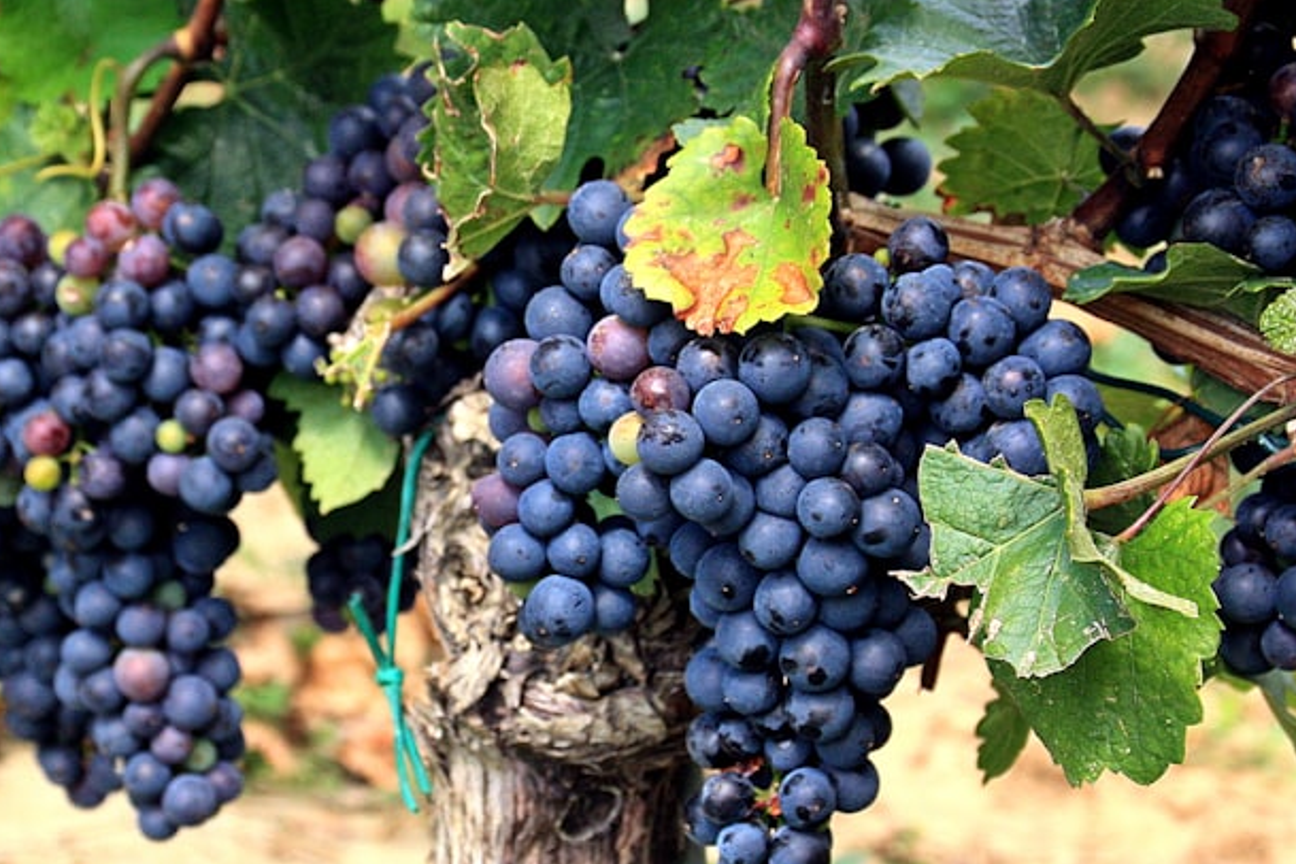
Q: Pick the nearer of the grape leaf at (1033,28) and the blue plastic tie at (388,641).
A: Closer: the grape leaf
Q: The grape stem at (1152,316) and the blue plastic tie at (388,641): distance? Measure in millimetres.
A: roughly 228 mm
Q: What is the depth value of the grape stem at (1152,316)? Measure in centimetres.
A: Approximately 63.1 cm.
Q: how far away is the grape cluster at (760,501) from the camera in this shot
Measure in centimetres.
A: 60.4 cm, roughly.
